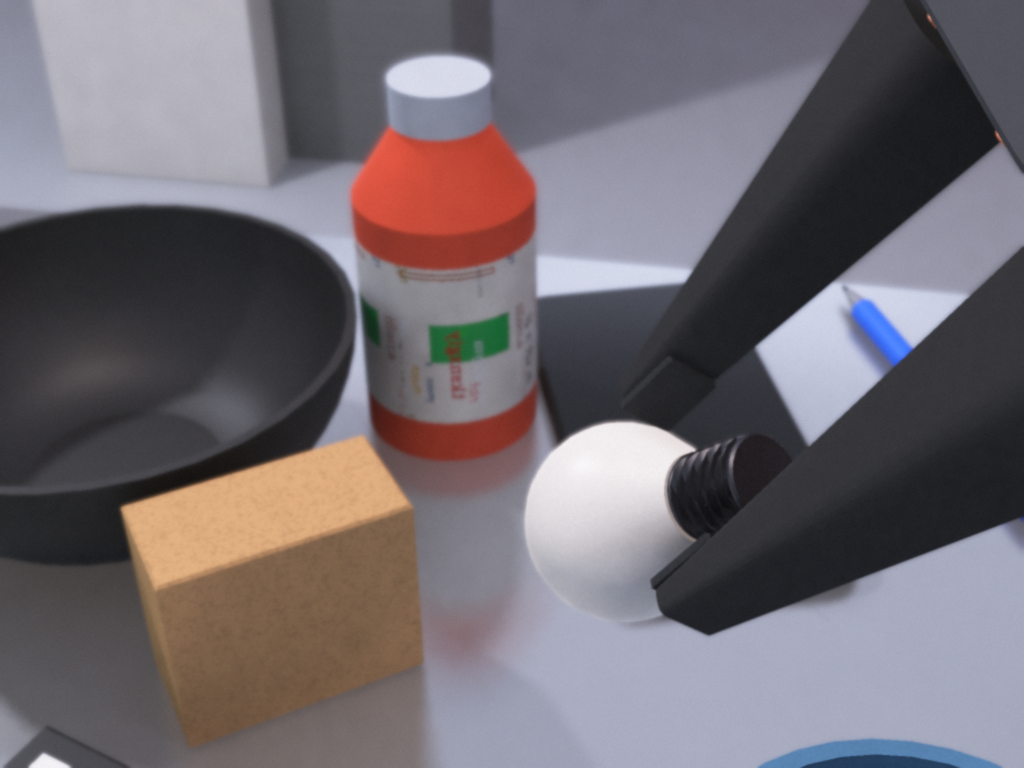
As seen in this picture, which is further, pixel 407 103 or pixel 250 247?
pixel 250 247

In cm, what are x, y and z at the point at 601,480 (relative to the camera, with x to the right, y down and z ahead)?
(1.6, 1.8, 25.5)

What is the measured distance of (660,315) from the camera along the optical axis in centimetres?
49.8

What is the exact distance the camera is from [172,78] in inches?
83.66

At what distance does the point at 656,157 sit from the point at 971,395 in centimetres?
212.6

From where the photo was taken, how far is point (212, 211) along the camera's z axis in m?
0.464

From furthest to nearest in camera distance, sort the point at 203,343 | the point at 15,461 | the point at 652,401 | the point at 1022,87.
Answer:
the point at 203,343, the point at 15,461, the point at 652,401, the point at 1022,87

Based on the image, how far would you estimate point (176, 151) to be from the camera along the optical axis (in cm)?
219.8

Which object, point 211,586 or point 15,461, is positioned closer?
point 211,586

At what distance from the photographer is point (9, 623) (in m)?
0.388

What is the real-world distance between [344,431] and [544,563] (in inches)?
8.12

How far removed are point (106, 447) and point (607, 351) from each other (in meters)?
0.168

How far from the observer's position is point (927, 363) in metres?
0.200

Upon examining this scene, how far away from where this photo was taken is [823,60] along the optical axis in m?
2.597

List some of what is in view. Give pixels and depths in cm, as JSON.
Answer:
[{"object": "box", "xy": [277, 586], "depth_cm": 33.5}, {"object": "bulb", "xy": [635, 510], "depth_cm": 25.0}]

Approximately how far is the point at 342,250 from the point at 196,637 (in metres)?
0.250

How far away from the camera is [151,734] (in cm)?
35.6

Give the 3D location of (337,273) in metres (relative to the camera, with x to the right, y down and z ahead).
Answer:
(-0.053, -0.034, 0.430)
